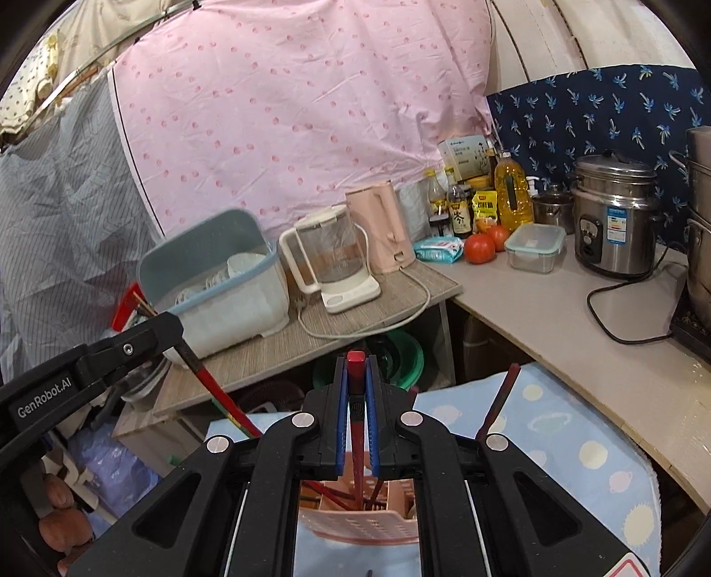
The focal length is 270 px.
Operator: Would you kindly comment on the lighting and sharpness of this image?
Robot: The scene is evenly and fairly brightly lit, and most objects look reasonably clear, with darker areas beneath the counters.
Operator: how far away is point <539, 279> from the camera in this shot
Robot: about 54.4 cm
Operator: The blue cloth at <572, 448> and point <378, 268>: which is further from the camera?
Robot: point <378, 268>
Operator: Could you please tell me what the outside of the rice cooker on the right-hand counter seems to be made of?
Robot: Shiny metal, likely stainless steel
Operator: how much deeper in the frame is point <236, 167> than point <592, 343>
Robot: about 35.5 cm
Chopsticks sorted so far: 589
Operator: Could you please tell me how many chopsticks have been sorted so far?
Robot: 589 chopsticks
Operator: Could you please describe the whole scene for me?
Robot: This is a home kitchen area seen from a gripper-mounted camera, with the black gripper in the foreground holding a reddish stick above a pink holder. Behind it are counters with a dish container, kettles, bottles, tomatoes and a rice cooker. Patterned fabrics hang along the back and a spotted cloth covers the table.
